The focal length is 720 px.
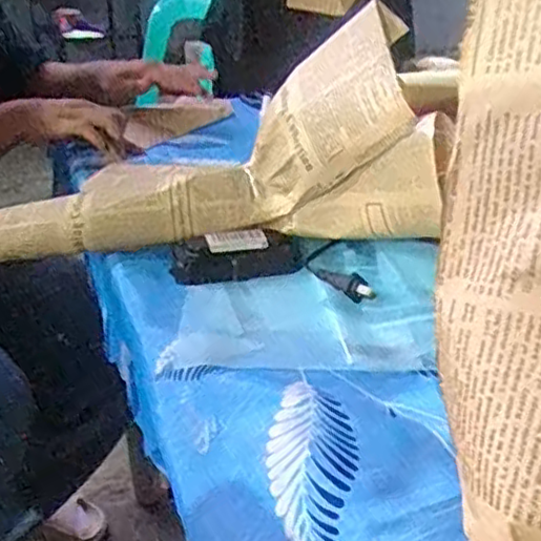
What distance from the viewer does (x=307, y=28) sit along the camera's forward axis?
97.9 centimetres

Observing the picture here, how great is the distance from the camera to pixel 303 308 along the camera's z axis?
1.798 ft

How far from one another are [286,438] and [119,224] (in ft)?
0.931

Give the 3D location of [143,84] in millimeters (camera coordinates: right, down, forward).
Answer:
(-171, -250, 962)

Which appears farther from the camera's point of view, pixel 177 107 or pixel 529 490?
pixel 177 107

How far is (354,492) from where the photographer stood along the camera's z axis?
38.9cm

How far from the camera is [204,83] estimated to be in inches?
42.44

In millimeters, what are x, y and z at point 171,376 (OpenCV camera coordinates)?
(-69, 74, 502)

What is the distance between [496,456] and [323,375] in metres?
0.302

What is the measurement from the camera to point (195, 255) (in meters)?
0.597

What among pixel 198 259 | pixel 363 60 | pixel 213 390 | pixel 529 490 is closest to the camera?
pixel 529 490

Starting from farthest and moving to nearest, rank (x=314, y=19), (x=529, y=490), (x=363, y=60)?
(x=314, y=19)
(x=363, y=60)
(x=529, y=490)

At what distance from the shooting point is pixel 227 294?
1.889 ft

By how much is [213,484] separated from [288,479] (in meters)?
0.063

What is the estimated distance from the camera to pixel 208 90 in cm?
109.8

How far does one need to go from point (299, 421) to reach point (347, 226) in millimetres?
208

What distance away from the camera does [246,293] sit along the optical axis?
1.903 feet

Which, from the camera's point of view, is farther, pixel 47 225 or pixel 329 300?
pixel 47 225

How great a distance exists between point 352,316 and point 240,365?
0.094m

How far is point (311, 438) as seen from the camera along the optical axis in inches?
16.74

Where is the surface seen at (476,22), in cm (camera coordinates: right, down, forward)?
(5.6, -6.7, 19.4)

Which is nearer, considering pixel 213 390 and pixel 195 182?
pixel 213 390
